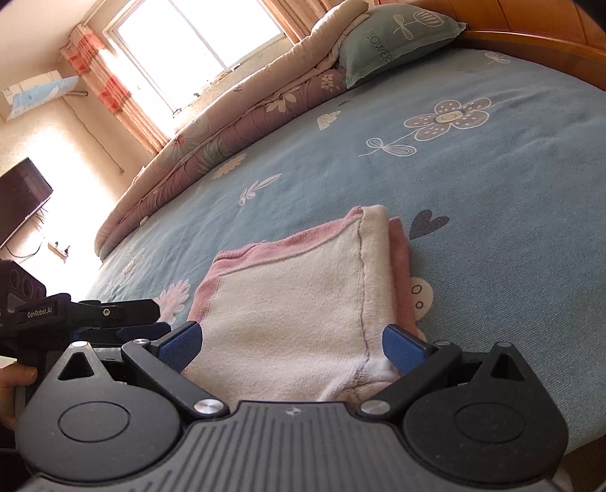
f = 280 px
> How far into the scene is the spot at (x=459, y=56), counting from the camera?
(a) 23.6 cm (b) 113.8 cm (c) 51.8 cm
(c)
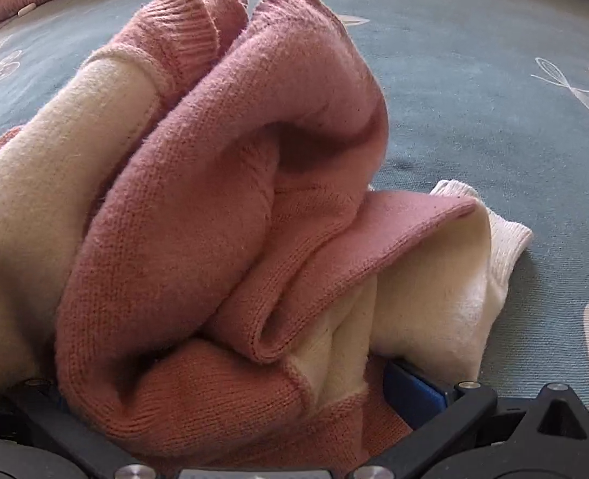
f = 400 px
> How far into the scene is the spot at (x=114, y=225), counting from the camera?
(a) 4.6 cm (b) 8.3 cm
(b)
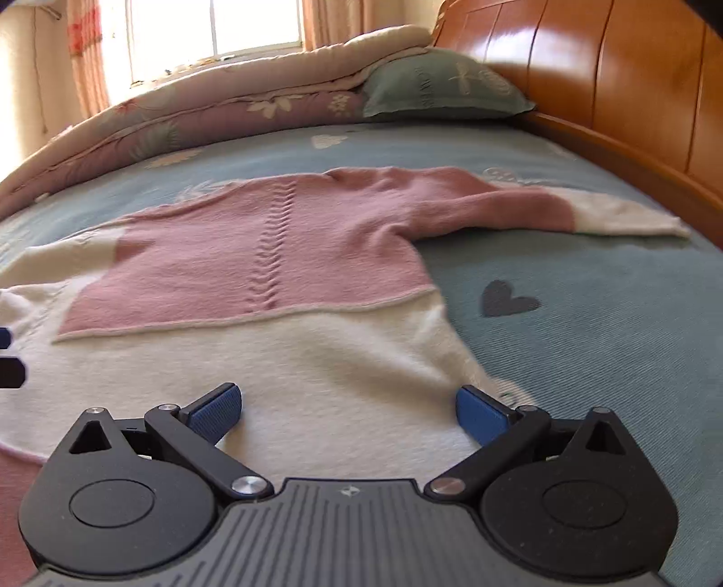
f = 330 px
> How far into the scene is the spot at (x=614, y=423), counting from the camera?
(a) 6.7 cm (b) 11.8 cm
(a)
